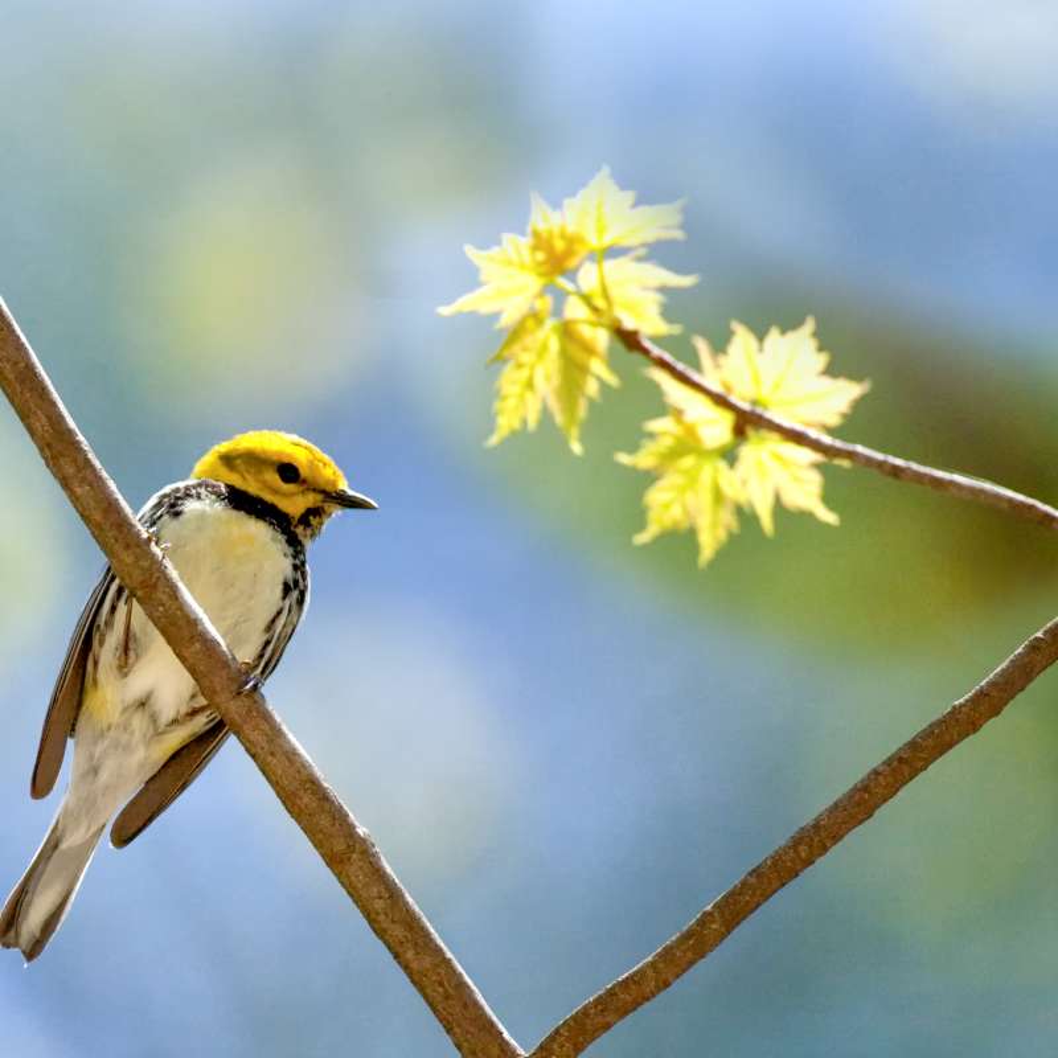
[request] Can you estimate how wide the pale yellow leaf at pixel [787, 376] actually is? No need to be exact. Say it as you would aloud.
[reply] Twenty-five millimetres.
